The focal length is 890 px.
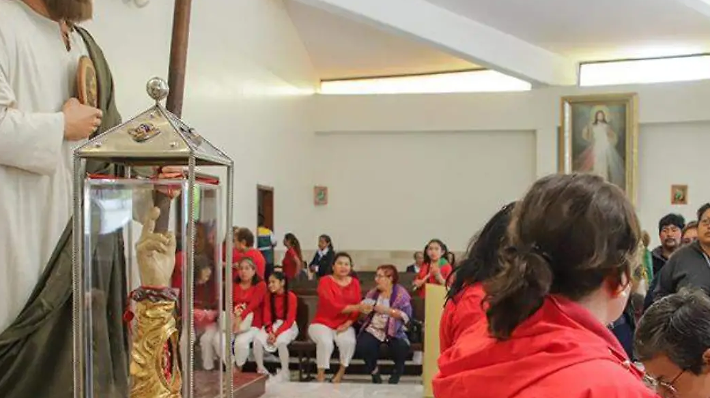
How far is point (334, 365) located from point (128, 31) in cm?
396

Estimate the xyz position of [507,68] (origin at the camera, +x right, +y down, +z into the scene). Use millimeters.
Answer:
(2101, -1798, 12157)

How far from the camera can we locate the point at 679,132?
12.4 metres

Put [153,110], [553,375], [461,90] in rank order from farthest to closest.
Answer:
[461,90] > [153,110] > [553,375]

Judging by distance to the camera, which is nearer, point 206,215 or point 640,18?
point 206,215

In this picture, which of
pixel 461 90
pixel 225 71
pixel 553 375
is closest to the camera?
pixel 553 375

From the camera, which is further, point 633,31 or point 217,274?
point 633,31

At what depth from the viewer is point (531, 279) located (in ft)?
4.78

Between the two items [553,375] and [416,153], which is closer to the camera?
[553,375]

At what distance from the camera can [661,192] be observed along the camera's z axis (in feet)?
40.9

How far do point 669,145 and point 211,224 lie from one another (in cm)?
1130

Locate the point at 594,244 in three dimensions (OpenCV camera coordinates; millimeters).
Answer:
(406, 77, 1477)

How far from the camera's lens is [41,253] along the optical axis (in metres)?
2.55

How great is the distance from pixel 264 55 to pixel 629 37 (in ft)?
16.0

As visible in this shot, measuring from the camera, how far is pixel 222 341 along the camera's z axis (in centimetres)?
239

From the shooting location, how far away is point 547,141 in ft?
42.6

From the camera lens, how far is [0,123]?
7.91 feet

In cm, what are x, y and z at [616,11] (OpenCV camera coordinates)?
(325, -234, 1089)

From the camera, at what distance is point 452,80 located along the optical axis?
14.0 meters

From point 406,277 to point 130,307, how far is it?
9.87 meters

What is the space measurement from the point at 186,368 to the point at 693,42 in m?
11.3

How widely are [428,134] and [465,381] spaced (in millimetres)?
12465

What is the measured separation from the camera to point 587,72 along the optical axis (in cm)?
1305
